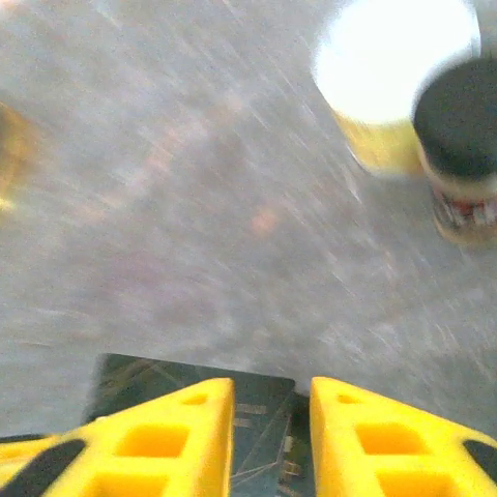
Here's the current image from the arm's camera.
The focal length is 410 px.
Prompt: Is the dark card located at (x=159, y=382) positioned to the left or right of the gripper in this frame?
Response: left

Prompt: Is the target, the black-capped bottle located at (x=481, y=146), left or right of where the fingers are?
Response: right

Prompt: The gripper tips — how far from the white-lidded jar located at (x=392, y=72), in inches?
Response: 6.3 inches

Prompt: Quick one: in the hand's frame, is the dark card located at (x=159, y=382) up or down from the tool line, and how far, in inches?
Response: down 1.8 inches

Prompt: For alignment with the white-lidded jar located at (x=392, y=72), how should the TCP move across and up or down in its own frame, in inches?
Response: right 2.2 inches and up 2.5 inches

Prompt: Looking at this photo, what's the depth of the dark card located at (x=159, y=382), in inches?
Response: 6.3 inches

